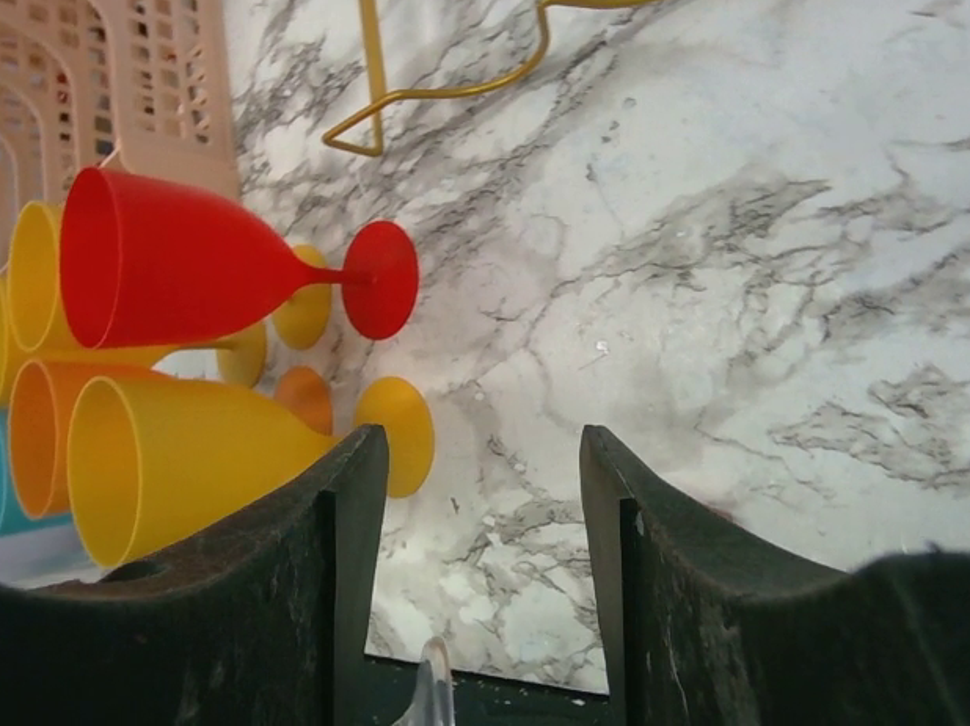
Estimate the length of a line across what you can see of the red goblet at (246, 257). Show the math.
Physical span ≈ 18.4 cm
Opposite edges: (60, 257), (416, 257)
Span in pixels = 416 - 60 = 356 px
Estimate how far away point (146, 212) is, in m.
0.290
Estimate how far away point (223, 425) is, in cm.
30.5
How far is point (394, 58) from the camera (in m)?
0.424
